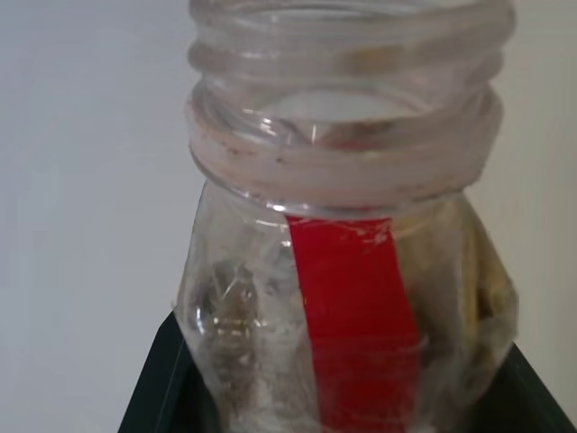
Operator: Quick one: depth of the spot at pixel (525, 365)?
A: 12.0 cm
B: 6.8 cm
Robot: B
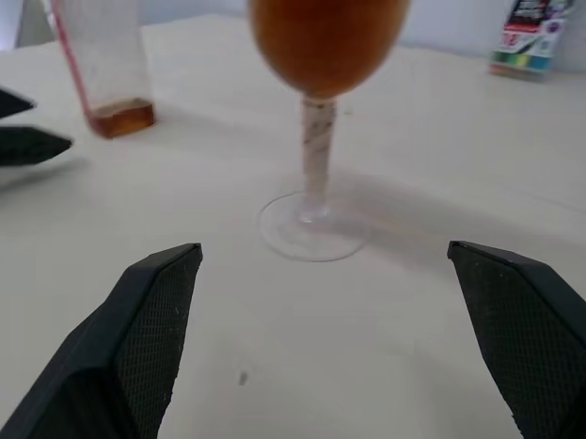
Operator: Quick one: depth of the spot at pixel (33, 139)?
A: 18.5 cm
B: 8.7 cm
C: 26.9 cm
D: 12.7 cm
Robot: C
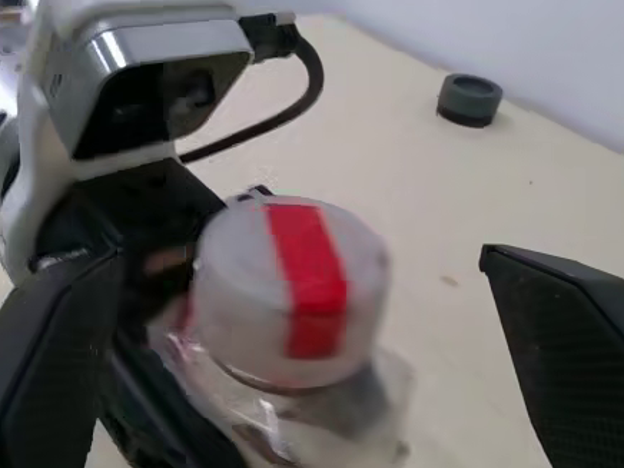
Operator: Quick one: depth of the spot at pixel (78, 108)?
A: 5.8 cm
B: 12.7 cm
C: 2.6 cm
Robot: B
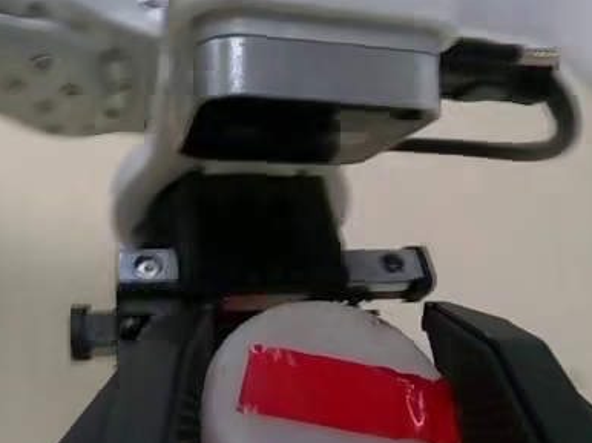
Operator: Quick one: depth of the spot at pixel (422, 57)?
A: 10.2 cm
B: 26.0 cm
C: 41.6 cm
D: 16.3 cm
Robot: A
